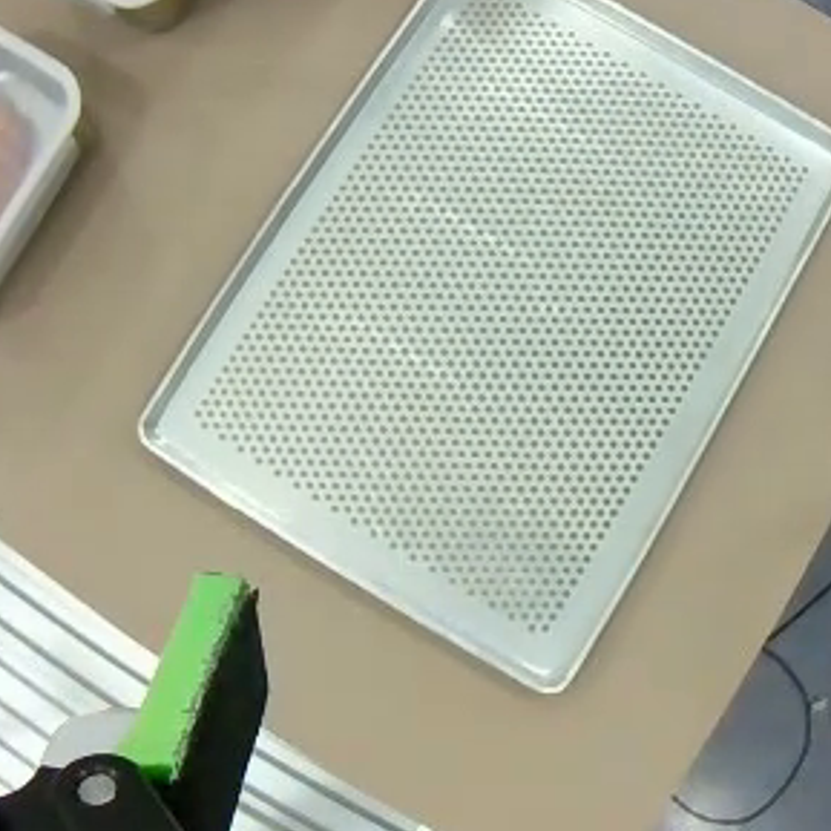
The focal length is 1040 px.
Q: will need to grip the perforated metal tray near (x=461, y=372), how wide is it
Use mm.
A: ~308 mm
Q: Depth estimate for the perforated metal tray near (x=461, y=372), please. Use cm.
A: ~64.1 cm
